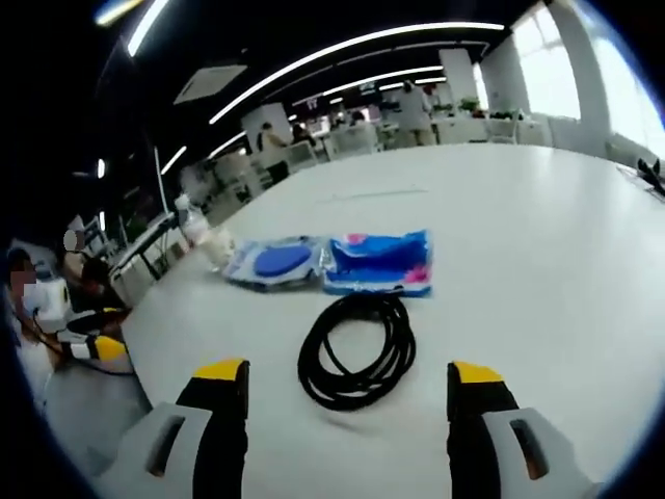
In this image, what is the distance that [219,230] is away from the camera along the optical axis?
0.370 m

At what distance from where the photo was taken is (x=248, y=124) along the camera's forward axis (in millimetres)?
3989

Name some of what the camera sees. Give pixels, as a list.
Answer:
- coiled black cable (355, 349)

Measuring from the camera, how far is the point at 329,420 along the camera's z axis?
136mm

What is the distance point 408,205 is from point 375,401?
343 mm

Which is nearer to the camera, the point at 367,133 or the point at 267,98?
the point at 367,133

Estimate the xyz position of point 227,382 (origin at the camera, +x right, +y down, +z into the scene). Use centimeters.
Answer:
(-5.1, 5.4, 7.6)

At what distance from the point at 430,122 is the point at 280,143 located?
215.3 centimetres

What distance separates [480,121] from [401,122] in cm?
122.6

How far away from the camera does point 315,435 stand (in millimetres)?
127

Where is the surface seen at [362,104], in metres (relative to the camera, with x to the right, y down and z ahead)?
(0.268, -2.263, 2.617)

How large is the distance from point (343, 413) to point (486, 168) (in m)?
0.612

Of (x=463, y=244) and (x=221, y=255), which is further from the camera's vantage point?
(x=221, y=255)

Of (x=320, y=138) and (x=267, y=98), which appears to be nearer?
(x=320, y=138)

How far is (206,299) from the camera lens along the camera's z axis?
33.4 cm

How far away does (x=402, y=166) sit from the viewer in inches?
24.94

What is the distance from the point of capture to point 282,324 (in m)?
0.238

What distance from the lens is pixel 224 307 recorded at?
299mm
